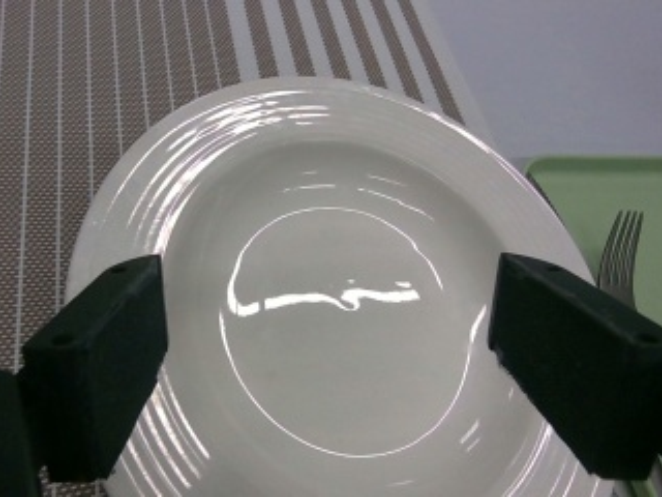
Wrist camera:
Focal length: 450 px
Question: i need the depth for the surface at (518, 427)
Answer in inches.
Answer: 7.2

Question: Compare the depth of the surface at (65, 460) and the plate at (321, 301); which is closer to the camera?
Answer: surface at (65, 460)

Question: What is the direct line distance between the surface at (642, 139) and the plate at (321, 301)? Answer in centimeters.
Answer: 29.8

